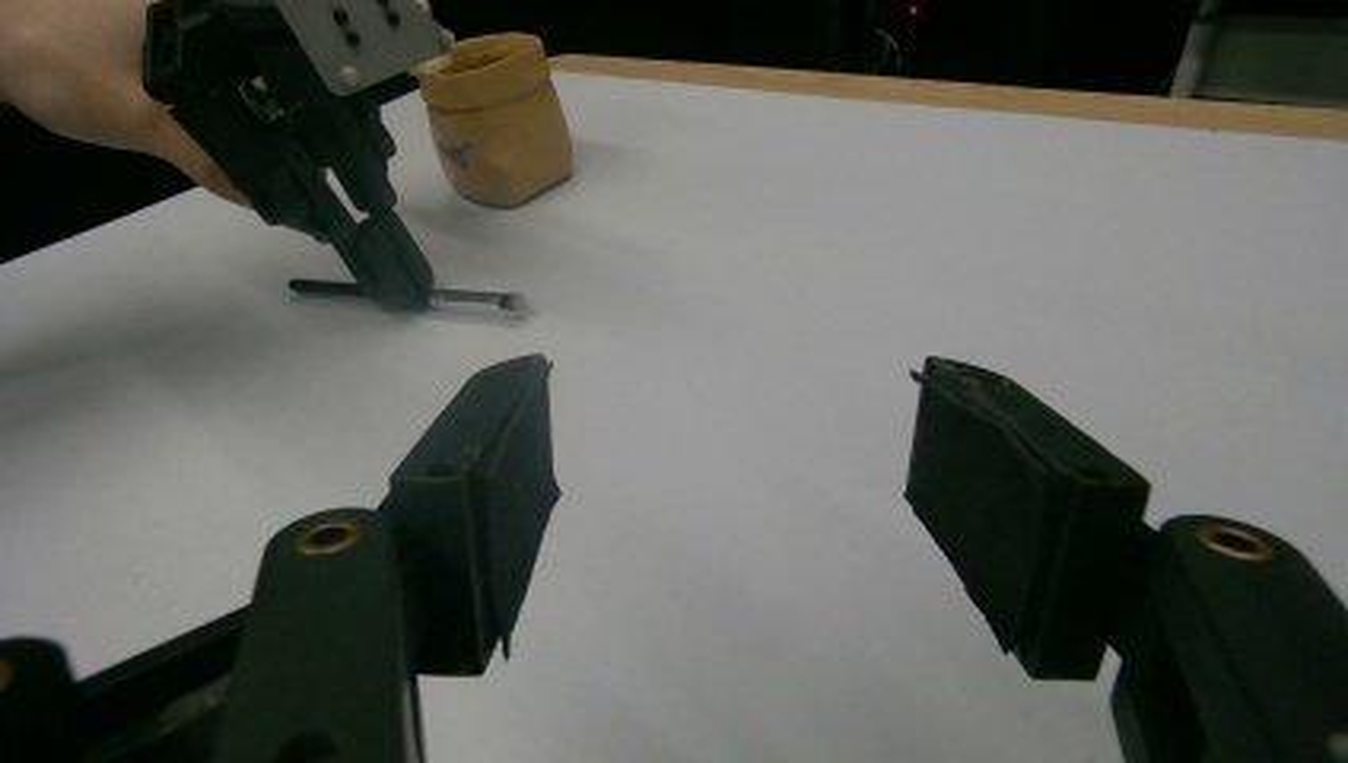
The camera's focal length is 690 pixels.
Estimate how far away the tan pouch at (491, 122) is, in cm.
38.5
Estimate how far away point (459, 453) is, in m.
0.074
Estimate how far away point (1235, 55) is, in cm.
129.5
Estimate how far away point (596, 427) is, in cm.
24.4
